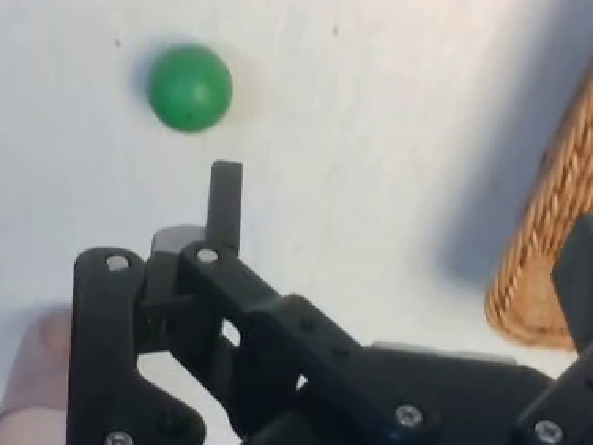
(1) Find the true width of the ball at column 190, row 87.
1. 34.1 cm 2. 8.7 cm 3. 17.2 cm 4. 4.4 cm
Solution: 4
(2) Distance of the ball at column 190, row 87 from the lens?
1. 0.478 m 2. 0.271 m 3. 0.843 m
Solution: 1
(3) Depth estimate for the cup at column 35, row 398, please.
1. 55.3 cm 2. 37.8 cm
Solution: 1
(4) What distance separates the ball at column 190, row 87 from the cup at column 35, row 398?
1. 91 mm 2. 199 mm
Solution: 2
